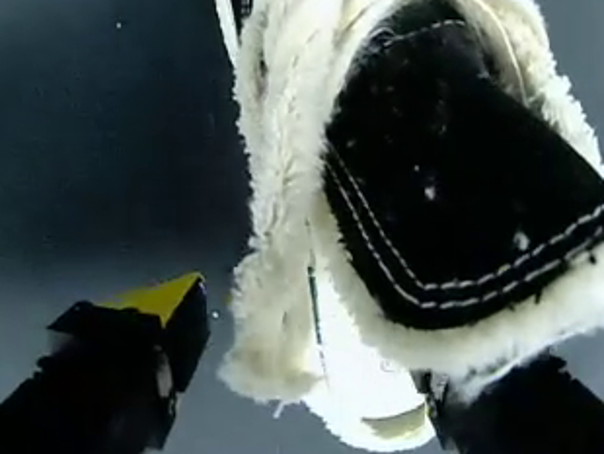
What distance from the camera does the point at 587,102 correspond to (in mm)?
170

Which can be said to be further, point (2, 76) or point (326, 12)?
point (2, 76)

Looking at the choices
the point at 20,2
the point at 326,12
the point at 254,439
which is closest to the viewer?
the point at 326,12

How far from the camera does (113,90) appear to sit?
0.146 meters

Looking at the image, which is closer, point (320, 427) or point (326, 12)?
point (326, 12)

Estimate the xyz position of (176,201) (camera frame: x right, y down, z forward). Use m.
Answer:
(-0.052, -0.009, 0.164)

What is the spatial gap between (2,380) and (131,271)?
0.138 metres

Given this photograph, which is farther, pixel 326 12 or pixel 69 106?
pixel 69 106

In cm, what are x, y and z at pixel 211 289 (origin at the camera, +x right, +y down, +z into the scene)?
(-4.0, 2.9, 18.1)

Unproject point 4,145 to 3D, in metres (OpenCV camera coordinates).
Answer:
(-0.134, -0.028, 0.148)

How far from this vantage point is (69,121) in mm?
148

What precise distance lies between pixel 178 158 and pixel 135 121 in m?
0.023

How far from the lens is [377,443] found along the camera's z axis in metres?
0.163

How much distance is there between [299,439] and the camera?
0.728 ft

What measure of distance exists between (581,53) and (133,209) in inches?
8.96

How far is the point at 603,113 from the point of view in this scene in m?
0.174

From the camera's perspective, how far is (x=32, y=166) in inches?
6.01

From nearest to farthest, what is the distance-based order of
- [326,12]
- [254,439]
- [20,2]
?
[326,12]
[20,2]
[254,439]

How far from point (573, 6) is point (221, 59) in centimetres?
17.5

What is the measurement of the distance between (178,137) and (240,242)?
0.051 m

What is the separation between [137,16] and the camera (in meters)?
0.136

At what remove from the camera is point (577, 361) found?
23.6cm
